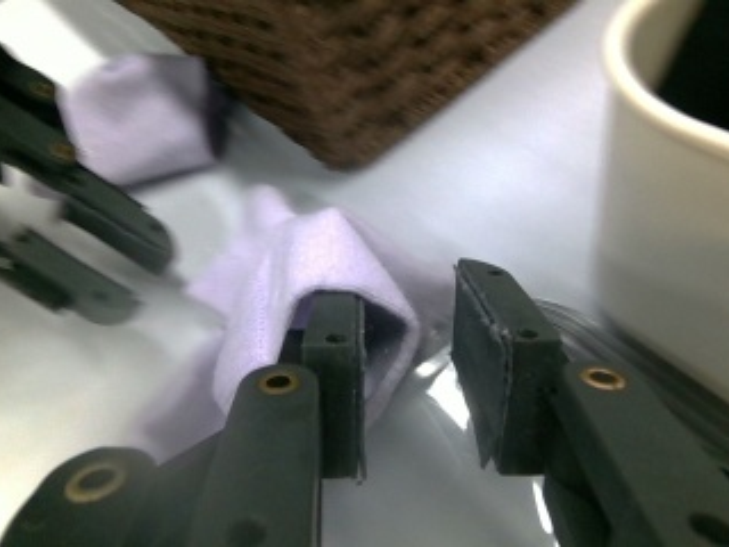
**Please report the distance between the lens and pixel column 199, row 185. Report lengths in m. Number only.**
0.209

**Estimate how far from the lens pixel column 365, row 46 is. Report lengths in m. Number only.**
0.159

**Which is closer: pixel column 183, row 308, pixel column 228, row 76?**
pixel column 183, row 308

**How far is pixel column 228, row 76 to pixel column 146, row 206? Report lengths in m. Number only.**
0.068

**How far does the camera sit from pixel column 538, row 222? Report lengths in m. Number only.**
0.159

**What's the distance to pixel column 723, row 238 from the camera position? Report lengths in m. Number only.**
0.081

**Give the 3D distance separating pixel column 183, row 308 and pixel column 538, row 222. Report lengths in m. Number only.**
0.124

